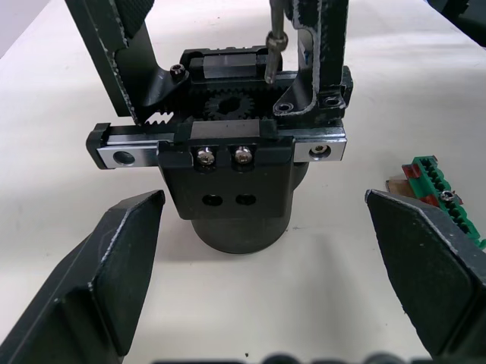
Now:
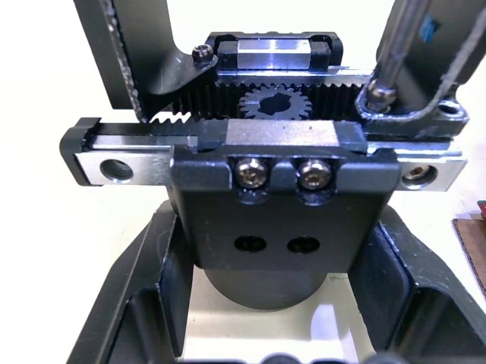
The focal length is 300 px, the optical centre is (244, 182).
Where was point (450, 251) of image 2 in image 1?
hidden
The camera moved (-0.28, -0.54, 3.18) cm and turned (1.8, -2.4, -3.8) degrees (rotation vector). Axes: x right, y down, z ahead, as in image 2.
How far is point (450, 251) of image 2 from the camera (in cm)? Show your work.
Match in image 1: hidden, so can't triangulate
Estimated depth ≈ 10.4 cm
